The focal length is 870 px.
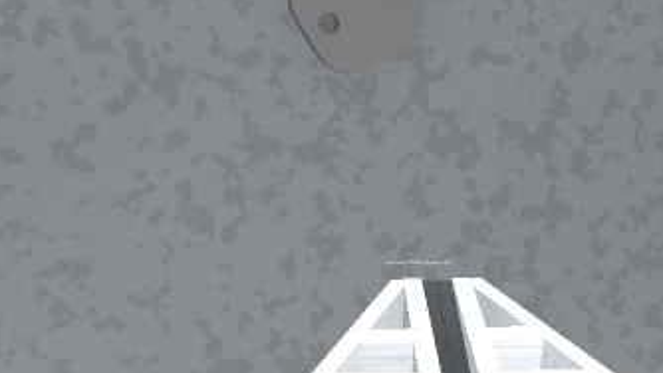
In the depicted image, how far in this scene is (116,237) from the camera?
157mm

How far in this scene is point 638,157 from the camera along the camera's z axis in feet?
0.60

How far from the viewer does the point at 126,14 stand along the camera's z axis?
0.15m

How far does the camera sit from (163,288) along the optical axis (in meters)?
0.16

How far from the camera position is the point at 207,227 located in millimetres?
161

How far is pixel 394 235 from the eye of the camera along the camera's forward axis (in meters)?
0.17

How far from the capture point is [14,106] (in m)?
0.15

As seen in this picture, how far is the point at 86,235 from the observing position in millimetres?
156
